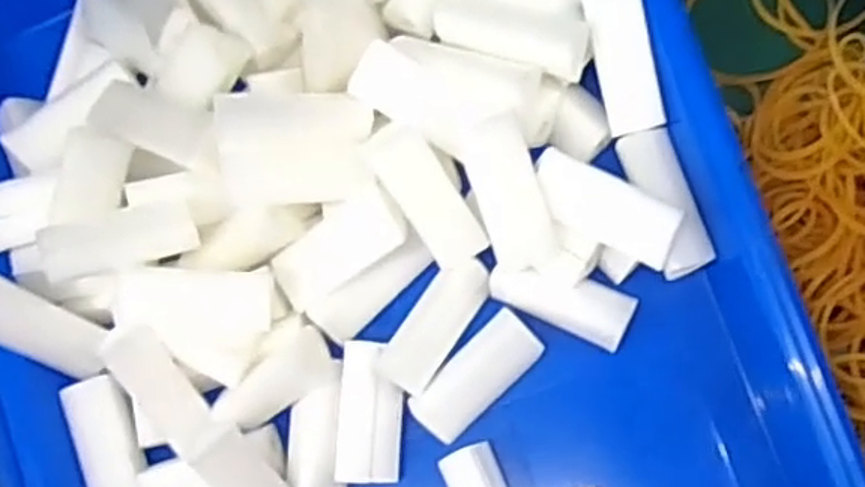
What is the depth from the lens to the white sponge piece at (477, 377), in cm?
29.0
